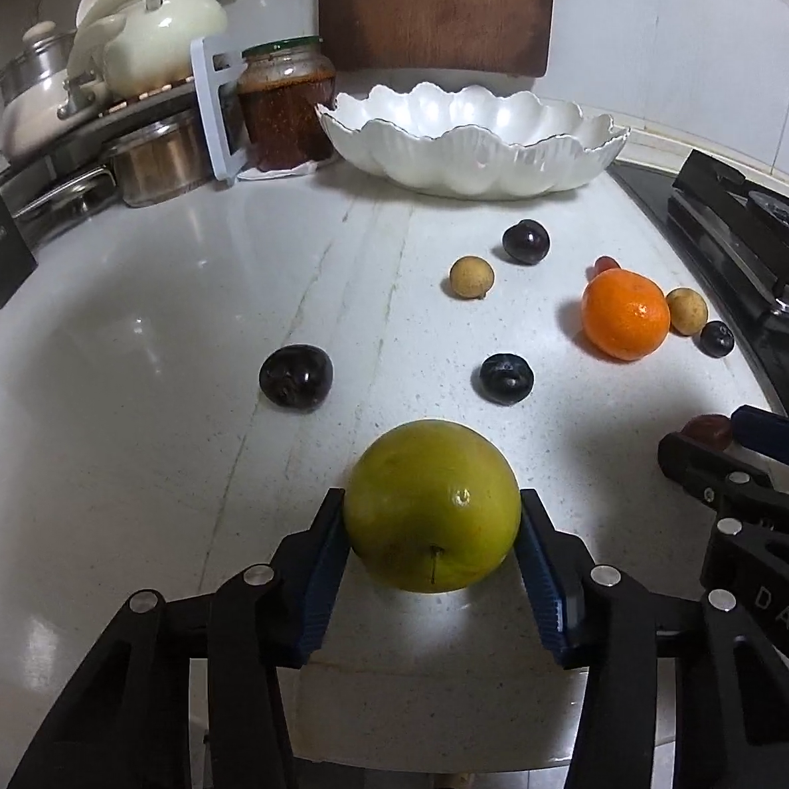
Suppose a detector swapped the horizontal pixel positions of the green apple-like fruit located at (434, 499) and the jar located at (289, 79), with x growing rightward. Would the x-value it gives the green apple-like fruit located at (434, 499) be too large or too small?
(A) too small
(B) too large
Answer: (A) too small
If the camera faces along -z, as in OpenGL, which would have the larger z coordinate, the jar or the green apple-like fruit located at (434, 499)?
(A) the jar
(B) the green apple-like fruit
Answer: (B) the green apple-like fruit
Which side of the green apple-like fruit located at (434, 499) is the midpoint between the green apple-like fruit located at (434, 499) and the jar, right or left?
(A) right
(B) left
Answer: (B) left
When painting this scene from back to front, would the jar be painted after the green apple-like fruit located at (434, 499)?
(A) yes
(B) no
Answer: (B) no
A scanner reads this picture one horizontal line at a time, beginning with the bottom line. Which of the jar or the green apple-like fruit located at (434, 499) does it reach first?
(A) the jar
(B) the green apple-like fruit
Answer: (B) the green apple-like fruit
